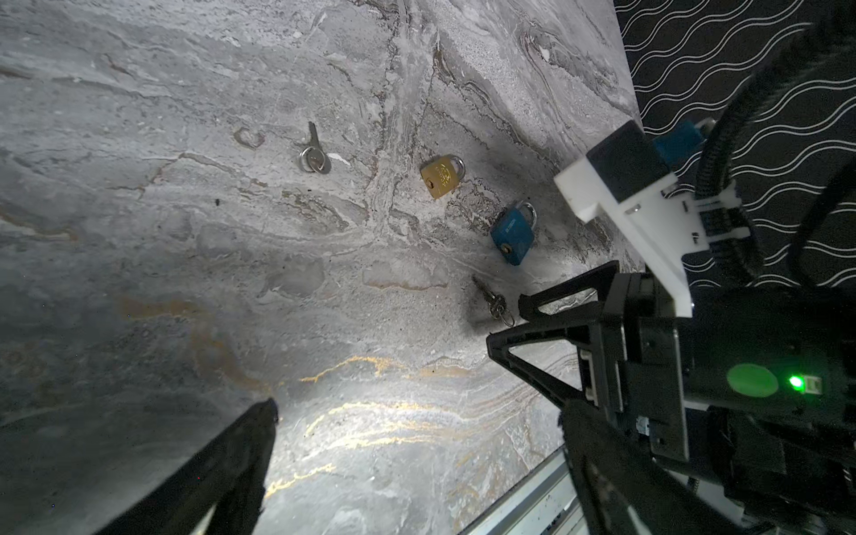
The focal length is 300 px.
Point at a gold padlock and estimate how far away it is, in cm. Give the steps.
Pixel: (442, 176)
Edges: (436, 160), (453, 188)
Size in pixels = √((453 − 436)² + (188 − 160)²) = 33 px
Real size ≈ 2.4 cm
Distance from the camera = focal length × real size / size in pixels = 300 × 2.4 / 33 = 21.8 cm
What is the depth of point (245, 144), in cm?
16.5
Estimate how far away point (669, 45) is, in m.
0.544
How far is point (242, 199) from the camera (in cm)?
16.0
